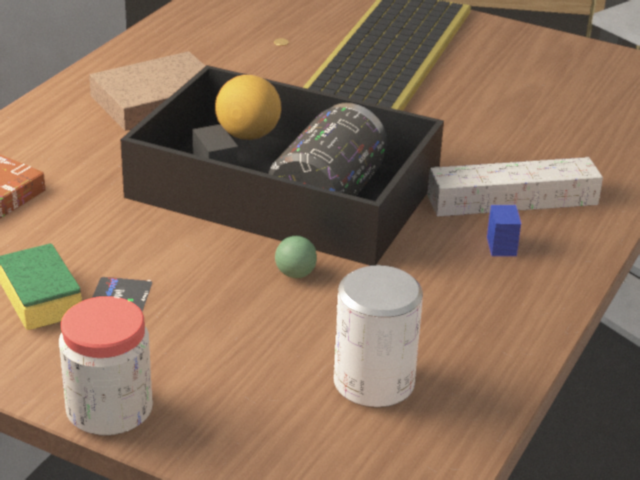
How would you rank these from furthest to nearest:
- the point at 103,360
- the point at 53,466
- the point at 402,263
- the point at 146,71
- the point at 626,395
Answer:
the point at 626,395 → the point at 53,466 → the point at 146,71 → the point at 402,263 → the point at 103,360

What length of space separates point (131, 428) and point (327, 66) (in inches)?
27.93

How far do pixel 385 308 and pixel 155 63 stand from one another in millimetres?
666

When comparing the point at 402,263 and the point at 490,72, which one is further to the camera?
the point at 490,72

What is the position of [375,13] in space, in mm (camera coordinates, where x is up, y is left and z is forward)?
(317, -78, 1864)

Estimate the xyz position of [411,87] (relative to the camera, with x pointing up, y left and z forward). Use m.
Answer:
(0.193, -0.116, 1.689)

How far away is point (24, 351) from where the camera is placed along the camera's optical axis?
125.0 cm

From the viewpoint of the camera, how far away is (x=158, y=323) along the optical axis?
50.85 inches

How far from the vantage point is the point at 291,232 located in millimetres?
1404

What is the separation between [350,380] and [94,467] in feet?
0.776

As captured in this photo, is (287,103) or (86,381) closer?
(86,381)

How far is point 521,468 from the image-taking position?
2.462m

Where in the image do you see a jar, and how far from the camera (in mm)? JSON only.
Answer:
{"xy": [106, 365], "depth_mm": 1109}

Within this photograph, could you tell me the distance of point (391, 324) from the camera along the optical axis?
1143 millimetres

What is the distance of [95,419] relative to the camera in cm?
114.1

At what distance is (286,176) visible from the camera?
4.606ft

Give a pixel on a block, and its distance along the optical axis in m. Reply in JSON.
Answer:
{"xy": [503, 230], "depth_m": 1.387}

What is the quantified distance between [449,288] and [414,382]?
16.7 centimetres

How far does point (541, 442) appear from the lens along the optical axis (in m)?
2.523
